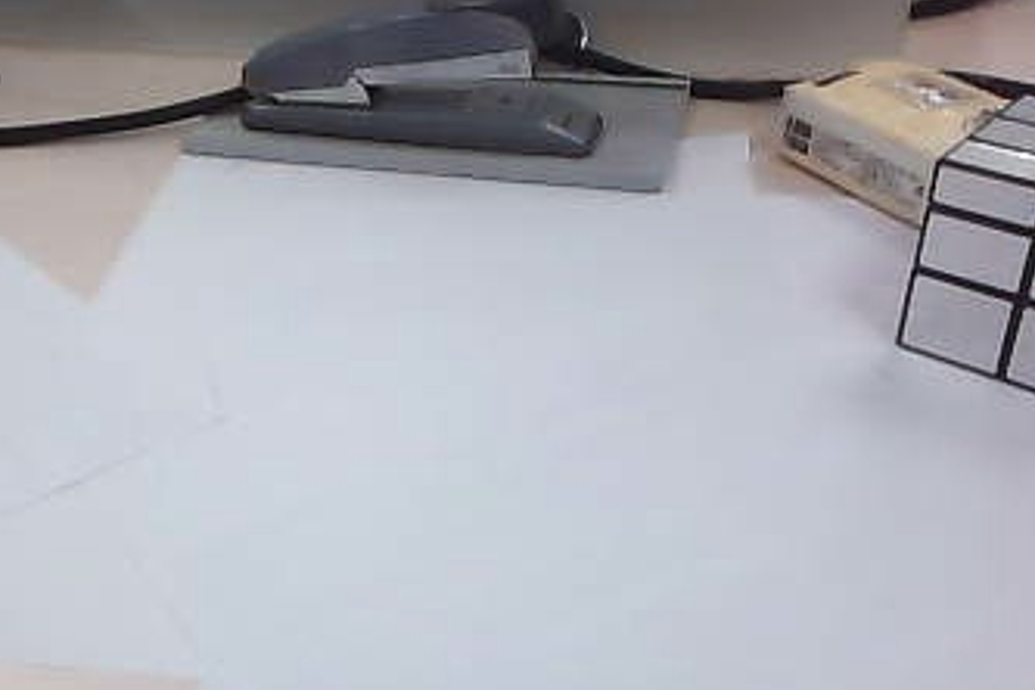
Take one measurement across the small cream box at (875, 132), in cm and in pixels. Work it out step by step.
Actual span: about 5.1 cm
Opposite edges: (845, 193), (909, 65)
Span in the image = sqrt((909 - 845)^2 + (193 - 65)^2) = 143 px
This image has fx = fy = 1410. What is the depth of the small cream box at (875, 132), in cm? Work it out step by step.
Distance = focal length * actual span / span in the image = 1410 * 5.1 / 143 = 50.3 cm
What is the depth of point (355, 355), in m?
0.41
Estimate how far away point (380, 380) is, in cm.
40.0
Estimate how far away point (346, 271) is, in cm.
45.5
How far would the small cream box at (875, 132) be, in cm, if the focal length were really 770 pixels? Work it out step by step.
Distance = focal length * actual span / span in the image = 770 * 5.1 / 143 = 27.5 cm
